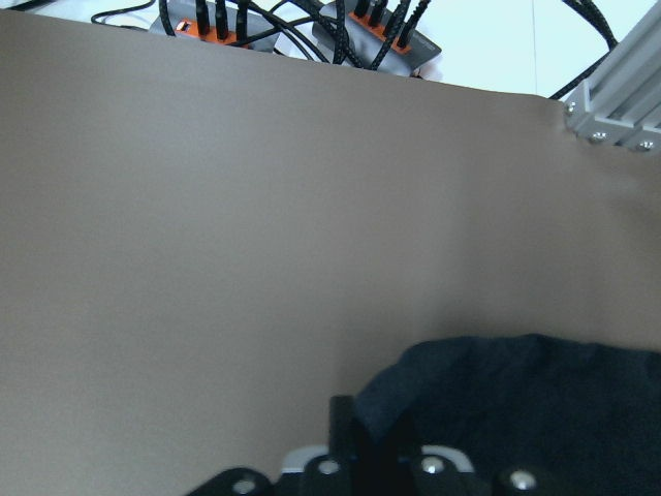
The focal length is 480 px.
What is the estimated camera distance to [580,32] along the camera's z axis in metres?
0.44

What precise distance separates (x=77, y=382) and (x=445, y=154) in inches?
9.38

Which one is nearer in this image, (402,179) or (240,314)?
(240,314)

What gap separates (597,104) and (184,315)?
270mm

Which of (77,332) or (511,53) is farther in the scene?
(511,53)

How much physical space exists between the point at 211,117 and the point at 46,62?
0.11m

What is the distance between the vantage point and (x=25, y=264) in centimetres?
25.0

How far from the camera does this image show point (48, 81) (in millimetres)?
293

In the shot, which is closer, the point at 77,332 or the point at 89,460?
the point at 89,460

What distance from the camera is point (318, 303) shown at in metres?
0.26

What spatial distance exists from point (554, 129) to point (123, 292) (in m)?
0.28

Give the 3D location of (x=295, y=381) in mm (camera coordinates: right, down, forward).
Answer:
(-18, 65, 239)

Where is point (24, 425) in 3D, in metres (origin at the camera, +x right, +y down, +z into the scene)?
(-0.141, 0.080, 0.219)

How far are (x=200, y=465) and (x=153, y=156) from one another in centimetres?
17.1

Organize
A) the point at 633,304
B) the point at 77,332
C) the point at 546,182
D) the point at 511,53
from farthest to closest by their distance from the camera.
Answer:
the point at 511,53 > the point at 546,182 > the point at 633,304 > the point at 77,332

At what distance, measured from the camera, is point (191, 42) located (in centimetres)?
31.2

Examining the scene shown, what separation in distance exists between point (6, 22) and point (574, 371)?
0.40 metres

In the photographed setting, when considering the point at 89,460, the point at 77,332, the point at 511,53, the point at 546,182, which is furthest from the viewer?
the point at 511,53

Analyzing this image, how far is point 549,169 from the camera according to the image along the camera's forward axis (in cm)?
30.0

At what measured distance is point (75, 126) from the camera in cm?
28.4

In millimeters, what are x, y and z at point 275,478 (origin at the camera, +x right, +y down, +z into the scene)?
(-26, 105, 220)

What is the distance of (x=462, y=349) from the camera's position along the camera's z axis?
231 mm

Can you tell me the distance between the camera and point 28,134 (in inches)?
10.98
